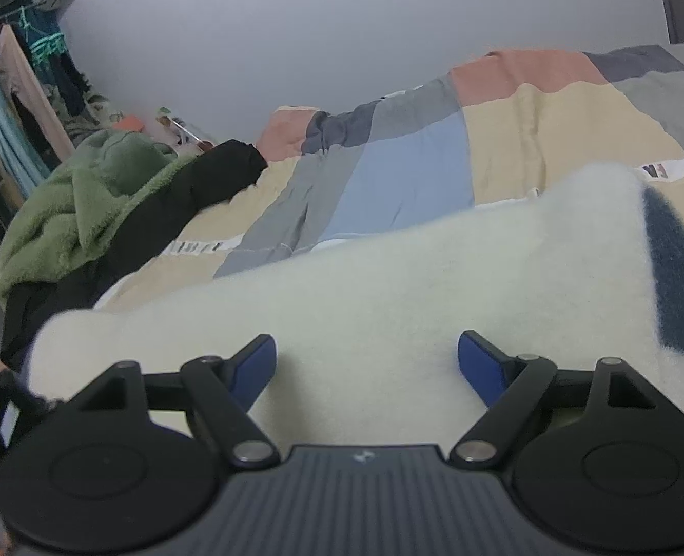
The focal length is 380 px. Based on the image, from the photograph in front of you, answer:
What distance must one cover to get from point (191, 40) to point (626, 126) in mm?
1908

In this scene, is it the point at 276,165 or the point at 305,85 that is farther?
the point at 305,85

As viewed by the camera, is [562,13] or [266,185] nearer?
[266,185]

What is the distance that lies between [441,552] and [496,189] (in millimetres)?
333

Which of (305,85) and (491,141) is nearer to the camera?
(491,141)

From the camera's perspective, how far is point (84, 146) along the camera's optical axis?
2.384 feet

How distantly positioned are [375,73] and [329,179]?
4.104ft

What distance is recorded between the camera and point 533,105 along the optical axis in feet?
1.247

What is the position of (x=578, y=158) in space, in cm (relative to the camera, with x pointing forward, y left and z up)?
(29.9, -22.4, 11.1)

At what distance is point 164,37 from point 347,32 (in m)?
0.979

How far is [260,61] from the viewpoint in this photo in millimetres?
1548

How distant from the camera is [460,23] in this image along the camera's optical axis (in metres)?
1.235

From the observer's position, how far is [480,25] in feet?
3.992

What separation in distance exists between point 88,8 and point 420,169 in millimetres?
2344

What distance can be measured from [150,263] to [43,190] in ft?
1.275

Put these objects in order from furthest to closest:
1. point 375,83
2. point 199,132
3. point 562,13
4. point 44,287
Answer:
point 199,132
point 375,83
point 562,13
point 44,287

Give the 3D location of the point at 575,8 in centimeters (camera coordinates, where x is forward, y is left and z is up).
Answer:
(102.0, -92.8, 107.1)

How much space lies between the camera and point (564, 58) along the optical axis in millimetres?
420

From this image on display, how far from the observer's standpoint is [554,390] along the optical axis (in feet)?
0.261

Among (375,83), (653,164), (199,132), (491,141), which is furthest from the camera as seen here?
(199,132)

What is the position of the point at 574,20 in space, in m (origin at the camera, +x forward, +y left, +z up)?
(1.060, -0.930, 1.030)

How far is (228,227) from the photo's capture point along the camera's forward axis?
54.5cm

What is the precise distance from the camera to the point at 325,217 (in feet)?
1.372
